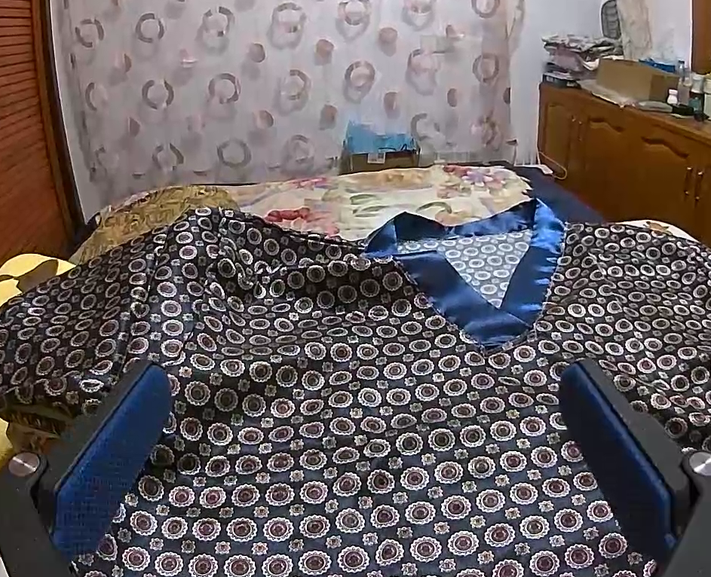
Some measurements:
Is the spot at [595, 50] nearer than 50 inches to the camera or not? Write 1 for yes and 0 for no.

0

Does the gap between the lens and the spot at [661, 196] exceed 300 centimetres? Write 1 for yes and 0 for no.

0

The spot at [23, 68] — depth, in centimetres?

approximately 85.5 centimetres

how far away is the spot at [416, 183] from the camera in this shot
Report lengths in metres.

approximately 1.382 metres

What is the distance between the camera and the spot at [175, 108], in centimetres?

approximately 186.2 centimetres

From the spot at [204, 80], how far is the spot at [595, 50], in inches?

approximately 68.5 inches

